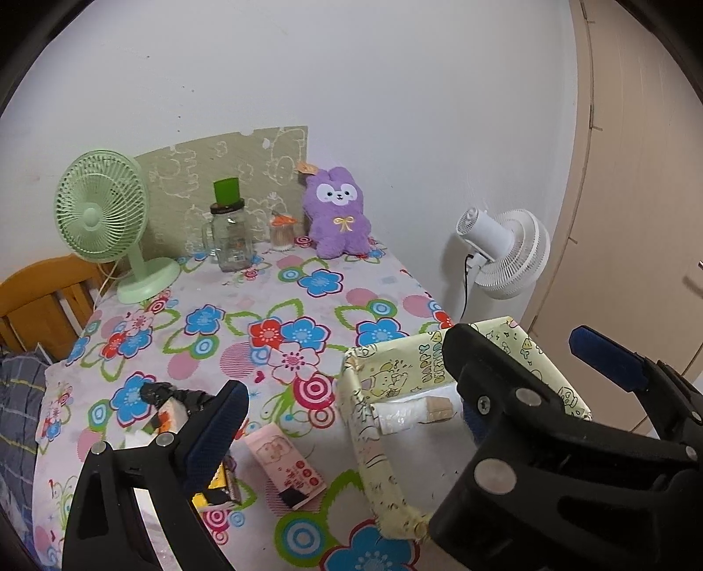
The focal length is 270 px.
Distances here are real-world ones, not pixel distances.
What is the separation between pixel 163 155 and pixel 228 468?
0.628 metres

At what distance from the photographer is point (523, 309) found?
1.207 metres

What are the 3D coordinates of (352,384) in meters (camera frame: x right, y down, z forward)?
(-0.001, 0.057, 0.196)

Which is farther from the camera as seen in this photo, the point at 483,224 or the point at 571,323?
the point at 571,323

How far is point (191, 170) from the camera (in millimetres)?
478

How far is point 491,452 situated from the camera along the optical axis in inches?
1.55

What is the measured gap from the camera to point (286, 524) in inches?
6.98

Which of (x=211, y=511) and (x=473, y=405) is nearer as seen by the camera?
(x=473, y=405)

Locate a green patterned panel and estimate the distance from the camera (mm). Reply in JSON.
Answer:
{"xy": [227, 172], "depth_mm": 515}

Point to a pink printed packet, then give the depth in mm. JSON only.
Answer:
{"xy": [286, 468], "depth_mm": 216}

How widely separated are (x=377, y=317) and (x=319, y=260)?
0.213 metres

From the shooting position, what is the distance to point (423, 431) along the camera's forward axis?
25.1cm

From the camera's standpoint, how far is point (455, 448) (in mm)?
235

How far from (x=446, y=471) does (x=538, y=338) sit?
121.6 cm

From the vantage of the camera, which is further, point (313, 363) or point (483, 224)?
point (483, 224)

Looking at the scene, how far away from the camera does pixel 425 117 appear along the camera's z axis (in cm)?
56.7

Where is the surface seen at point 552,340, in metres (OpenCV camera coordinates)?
(0.930, 0.157, 1.023)

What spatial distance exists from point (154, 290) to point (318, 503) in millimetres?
498

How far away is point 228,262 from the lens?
1.635 feet
